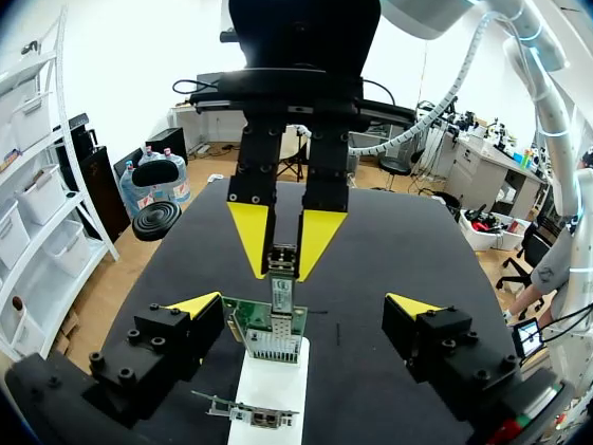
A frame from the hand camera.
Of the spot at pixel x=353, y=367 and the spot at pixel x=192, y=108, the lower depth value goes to the spot at pixel x=353, y=367.
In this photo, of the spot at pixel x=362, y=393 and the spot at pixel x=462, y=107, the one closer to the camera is the spot at pixel x=362, y=393.
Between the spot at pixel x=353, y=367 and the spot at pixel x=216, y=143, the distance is 3.39 meters.
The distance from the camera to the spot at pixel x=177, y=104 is 2.20 meters.
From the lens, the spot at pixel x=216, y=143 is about 3.06 meters away.
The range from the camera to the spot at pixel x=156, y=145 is 1.83 meters.
